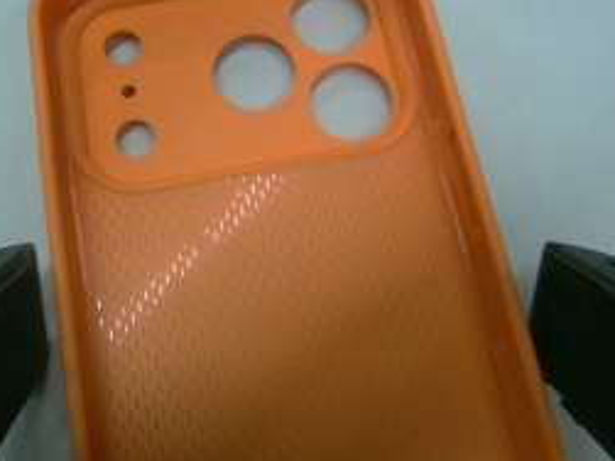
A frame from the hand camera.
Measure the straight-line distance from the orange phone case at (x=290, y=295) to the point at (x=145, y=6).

approximately 6.7 cm

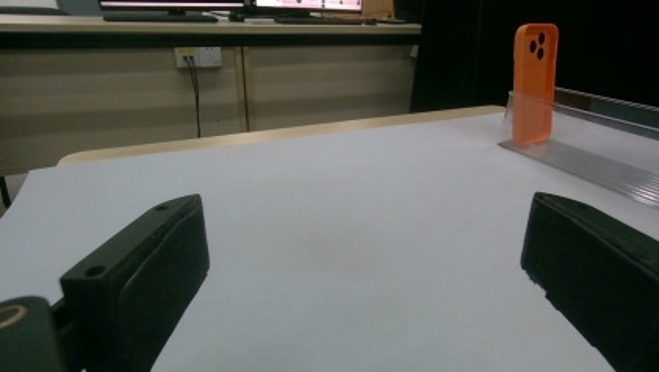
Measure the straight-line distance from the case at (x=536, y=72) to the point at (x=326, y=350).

approximately 45.1 cm

